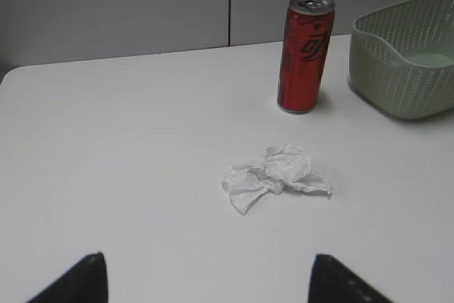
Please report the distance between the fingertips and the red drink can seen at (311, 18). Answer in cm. 41.1 centimeters
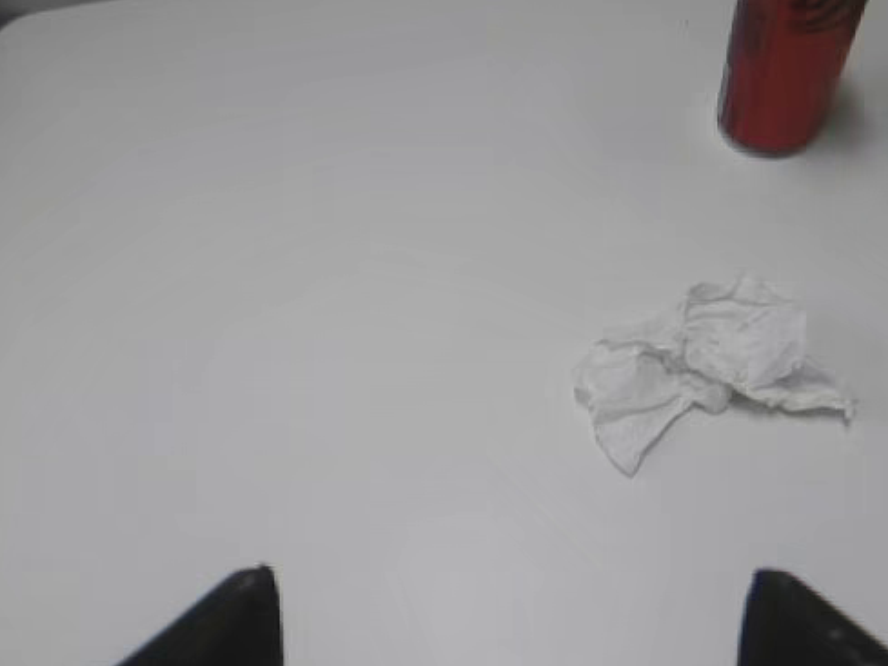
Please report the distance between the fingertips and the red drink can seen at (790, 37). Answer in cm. 35.8 centimeters
